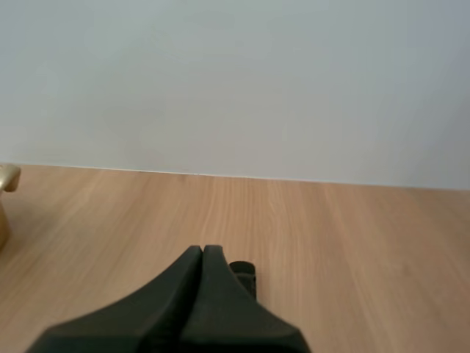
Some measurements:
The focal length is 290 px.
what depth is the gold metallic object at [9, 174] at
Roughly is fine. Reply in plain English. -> The depth at the gold metallic object at [9, 174] is 10 inches.
